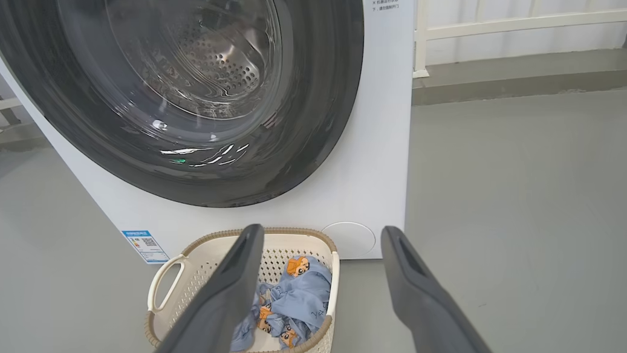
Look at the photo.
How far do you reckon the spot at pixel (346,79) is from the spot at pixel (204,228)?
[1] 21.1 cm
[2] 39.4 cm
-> 2
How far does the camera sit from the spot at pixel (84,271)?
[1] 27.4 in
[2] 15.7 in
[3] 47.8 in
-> 1
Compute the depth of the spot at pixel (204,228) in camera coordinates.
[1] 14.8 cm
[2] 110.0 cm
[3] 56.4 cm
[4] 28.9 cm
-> 3
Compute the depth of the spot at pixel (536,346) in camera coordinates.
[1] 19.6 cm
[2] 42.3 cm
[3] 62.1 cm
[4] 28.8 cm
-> 2
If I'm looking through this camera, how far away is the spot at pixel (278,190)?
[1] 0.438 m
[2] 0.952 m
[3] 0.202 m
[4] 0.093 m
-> 1
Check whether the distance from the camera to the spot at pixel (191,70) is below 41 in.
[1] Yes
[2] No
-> 1
